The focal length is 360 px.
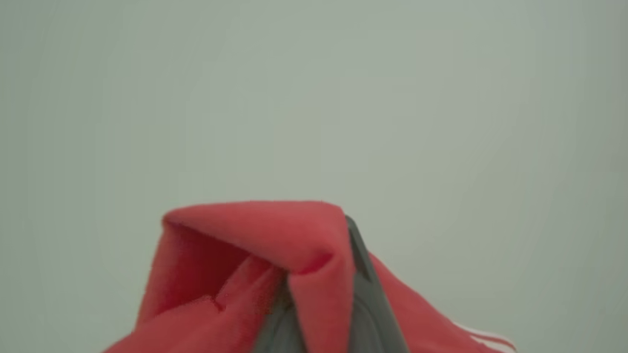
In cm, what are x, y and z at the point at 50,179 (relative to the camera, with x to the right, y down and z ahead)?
(-29.5, 0.4, 39.9)

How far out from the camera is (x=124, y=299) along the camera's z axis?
395 millimetres

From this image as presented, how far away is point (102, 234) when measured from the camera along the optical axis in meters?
0.401

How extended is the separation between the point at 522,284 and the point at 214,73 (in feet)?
1.632

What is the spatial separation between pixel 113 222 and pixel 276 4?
1.087ft

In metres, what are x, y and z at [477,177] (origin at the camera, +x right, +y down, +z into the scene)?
(0.220, 0.002, 0.474)

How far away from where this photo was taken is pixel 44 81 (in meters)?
0.415

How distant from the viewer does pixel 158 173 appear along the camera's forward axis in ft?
1.380

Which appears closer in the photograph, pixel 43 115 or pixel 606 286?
pixel 43 115

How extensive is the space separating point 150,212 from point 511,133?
48.1 centimetres

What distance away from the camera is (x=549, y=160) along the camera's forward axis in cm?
49.5

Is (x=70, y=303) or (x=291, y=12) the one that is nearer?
(x=70, y=303)

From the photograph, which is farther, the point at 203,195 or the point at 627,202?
the point at 627,202

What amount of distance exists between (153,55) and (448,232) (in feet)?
1.408

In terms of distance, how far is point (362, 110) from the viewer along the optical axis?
470mm

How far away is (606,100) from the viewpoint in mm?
520

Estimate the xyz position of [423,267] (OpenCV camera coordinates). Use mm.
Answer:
(145, 120, 454)

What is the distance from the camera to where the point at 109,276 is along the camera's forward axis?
0.396 meters

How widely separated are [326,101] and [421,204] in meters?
0.181

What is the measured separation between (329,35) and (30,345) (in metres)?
0.511

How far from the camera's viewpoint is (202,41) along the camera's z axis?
0.453 m
